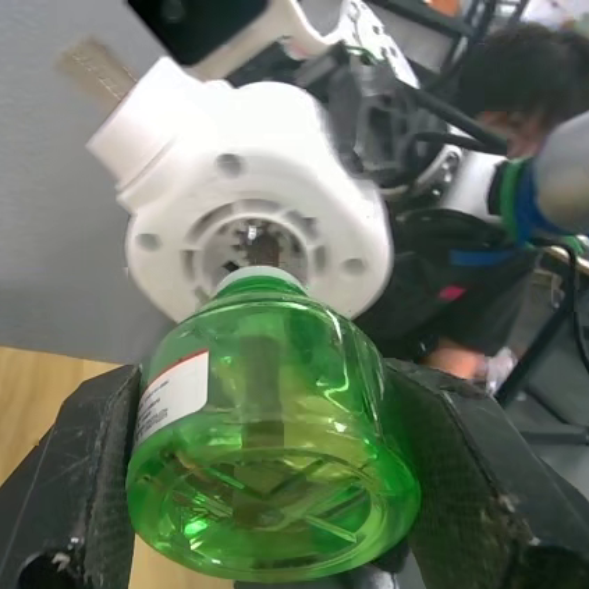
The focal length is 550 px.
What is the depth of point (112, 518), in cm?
6.9
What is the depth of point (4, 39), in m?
0.589
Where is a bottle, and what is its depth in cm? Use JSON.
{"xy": [270, 476], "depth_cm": 7.2}
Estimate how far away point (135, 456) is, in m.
0.075
